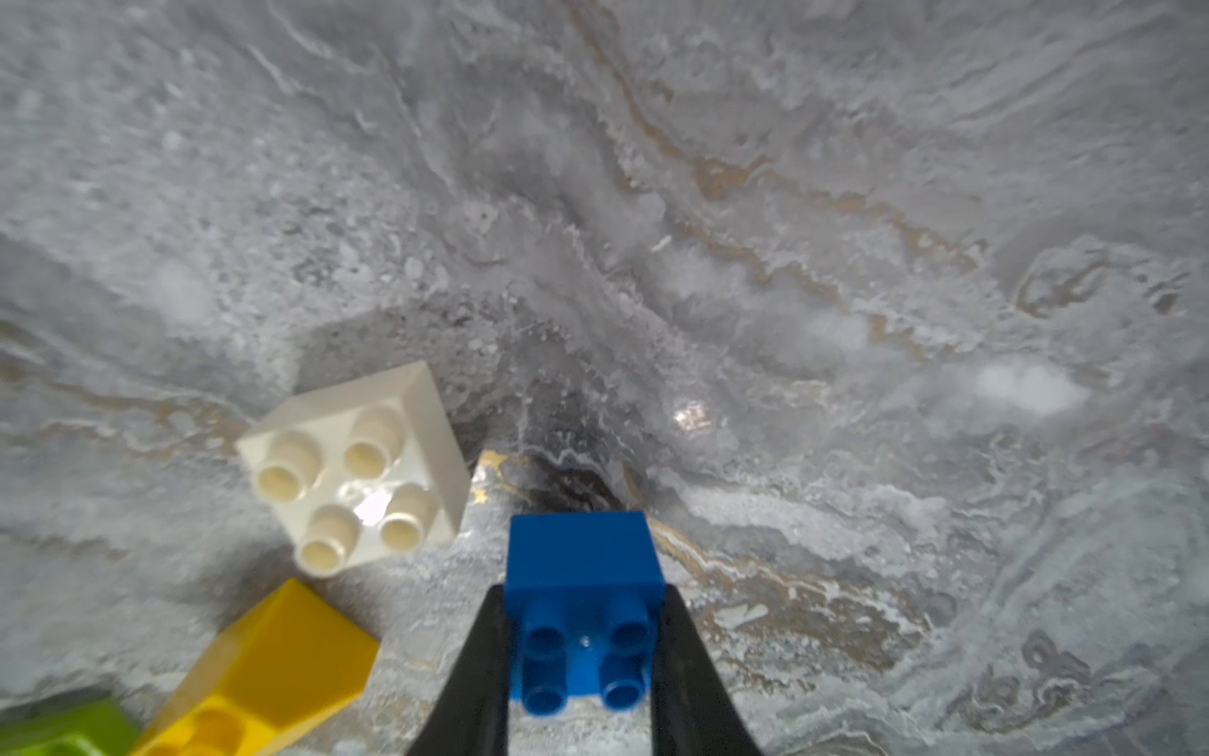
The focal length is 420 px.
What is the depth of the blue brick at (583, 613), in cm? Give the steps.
True span ≈ 2.9 cm
Opposite edges: (509, 616), (659, 610)
Span in the image = √((659 - 509)² + (616 - 610)²) = 150 px
Depth = focal length × true span / span in the image = 420 × 2.9 / 150 = 8.1 cm
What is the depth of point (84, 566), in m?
0.11
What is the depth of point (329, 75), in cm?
7.6
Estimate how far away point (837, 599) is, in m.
0.13
